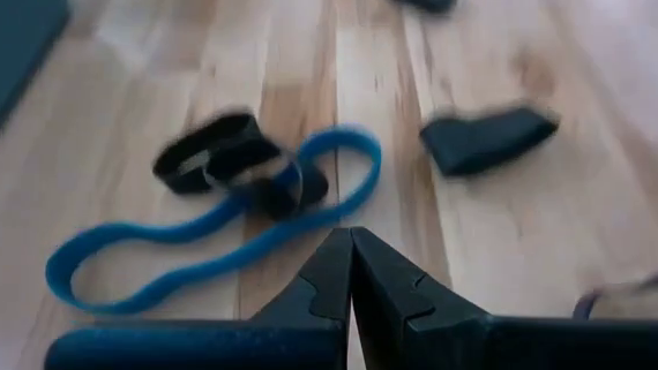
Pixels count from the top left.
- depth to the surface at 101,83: 0.23 m
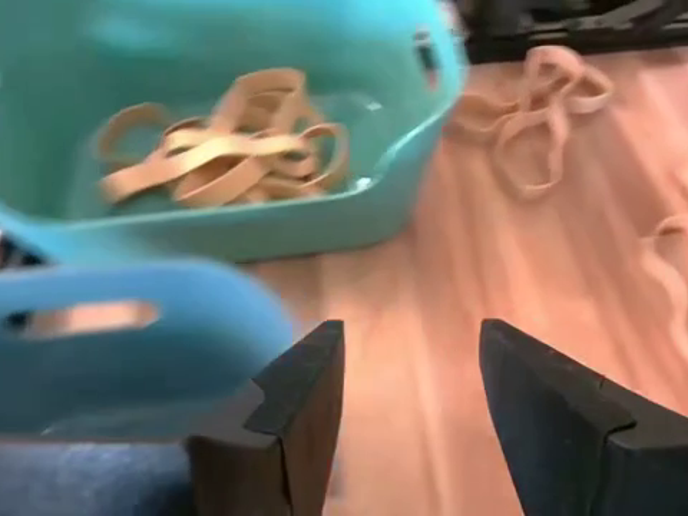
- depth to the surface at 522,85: 0.39 m
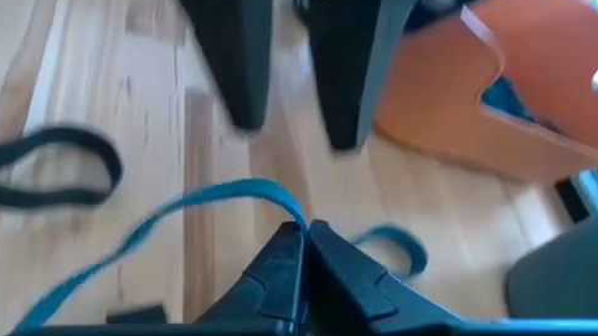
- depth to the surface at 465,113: 0.30 m
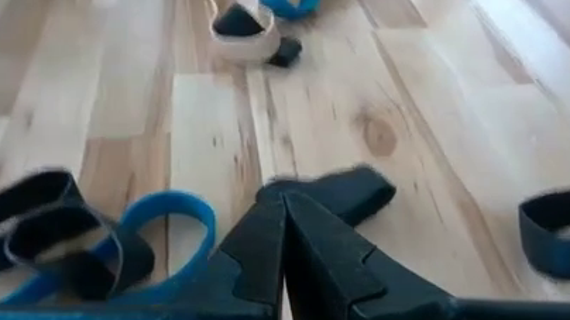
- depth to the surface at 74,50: 0.28 m
